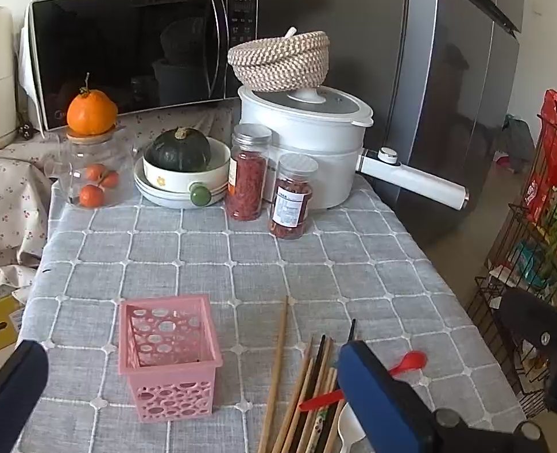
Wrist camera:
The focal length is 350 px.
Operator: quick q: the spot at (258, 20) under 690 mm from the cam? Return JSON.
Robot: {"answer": false}
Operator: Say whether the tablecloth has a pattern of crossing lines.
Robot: Yes, it does.
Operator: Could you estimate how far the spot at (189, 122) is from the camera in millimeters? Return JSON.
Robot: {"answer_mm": 713}
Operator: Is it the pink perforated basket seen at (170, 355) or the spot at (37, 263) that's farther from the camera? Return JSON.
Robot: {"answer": "spot at (37, 263)"}
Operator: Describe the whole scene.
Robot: A table covered with a grey checked cloth holds a pink perforated basket and a loose group of chopsticks and spoons near the front. Toward the back are a glass jar with an orange fruit on top, a dark green squash in a bowl, two jars with reddish contents, and a white pot with a woven basket on its lid. A dark microwave and a grey appliance stand behind them.
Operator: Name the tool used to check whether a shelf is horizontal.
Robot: A spirit level.
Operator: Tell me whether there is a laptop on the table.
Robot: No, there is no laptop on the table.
